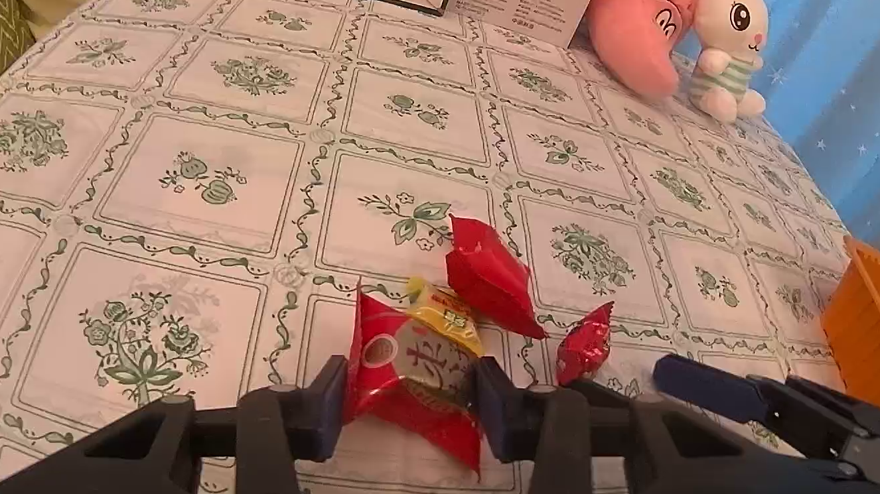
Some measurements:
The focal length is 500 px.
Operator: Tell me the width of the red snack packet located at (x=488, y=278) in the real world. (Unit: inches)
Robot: 1.1in
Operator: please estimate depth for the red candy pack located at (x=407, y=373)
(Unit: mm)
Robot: 139mm
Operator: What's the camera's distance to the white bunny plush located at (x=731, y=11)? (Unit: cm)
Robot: 38.8cm
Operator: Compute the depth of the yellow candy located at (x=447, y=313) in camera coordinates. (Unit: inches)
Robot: 7.2in
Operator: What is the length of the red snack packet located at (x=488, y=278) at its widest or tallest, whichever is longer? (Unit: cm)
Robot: 5.5cm
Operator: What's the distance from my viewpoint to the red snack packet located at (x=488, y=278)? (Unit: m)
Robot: 0.183m
